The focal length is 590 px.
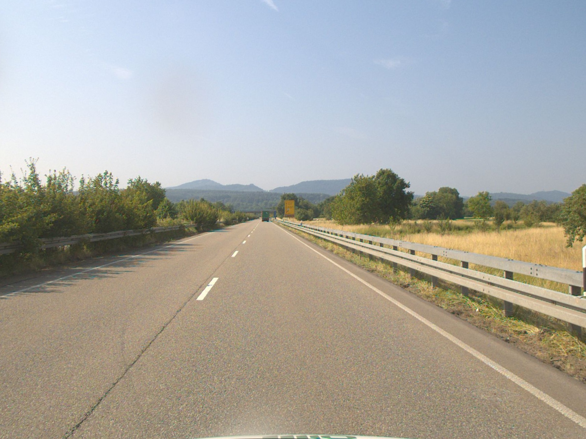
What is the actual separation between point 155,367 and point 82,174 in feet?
62.9

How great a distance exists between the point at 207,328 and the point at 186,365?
211 cm

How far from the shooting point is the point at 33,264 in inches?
664

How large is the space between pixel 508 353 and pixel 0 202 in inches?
500

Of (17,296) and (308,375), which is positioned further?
(17,296)

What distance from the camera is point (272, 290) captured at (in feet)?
40.5

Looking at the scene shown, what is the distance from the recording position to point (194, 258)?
21.6 meters

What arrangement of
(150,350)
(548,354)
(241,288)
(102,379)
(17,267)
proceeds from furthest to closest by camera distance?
(17,267) > (241,288) > (548,354) > (150,350) > (102,379)

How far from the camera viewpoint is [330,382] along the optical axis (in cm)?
554

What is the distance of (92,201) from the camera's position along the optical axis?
2318cm

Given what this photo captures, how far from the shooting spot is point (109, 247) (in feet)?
83.3

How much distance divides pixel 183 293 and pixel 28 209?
853 cm

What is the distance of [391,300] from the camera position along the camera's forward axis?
1120cm

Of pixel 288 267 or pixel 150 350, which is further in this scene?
pixel 288 267

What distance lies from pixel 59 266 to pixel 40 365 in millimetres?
12795

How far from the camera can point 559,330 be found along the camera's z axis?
769 cm

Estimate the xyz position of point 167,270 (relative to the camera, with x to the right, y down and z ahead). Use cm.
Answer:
(-347, 136, 1624)

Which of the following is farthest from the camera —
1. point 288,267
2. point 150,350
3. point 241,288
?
point 288,267

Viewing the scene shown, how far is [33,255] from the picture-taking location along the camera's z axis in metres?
16.4

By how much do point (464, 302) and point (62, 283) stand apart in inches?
337

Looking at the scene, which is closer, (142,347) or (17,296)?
(142,347)

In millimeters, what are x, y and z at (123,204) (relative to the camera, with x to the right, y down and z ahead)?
(-7680, -641, 26661)

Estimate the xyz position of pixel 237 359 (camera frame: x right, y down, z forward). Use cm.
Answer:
(-60, 145, 642)
